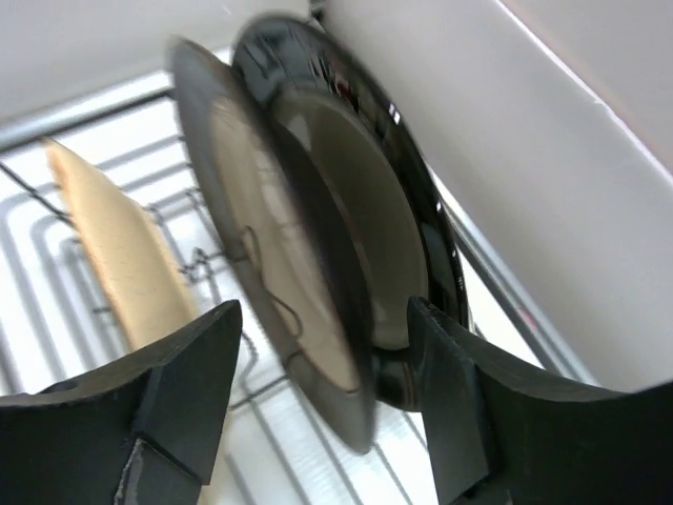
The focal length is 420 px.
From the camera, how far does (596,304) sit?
34.9cm

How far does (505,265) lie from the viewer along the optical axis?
391mm

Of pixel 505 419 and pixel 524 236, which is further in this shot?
pixel 524 236

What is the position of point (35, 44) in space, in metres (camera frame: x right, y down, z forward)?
(-0.252, -0.175, 0.342)

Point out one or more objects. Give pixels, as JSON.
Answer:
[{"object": "grey-brown-rimmed cream plate", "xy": [258, 264]}, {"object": "dark-rimmed cream plate", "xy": [394, 225]}]

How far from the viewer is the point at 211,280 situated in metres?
0.340

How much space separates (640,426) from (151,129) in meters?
0.424

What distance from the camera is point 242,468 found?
0.292 metres

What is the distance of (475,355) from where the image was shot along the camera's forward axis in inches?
3.65

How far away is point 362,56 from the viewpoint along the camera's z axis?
18.14 inches

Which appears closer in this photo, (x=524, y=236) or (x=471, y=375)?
(x=471, y=375)

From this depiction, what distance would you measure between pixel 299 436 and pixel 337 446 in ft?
0.096

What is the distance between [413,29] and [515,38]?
112 mm

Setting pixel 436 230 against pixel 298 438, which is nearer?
pixel 436 230

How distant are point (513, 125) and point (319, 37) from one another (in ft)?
0.769

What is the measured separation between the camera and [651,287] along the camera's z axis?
11.91 inches

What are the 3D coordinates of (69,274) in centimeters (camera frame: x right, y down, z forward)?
(-21.3, 1.5, 32.7)

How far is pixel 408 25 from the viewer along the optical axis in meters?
0.383
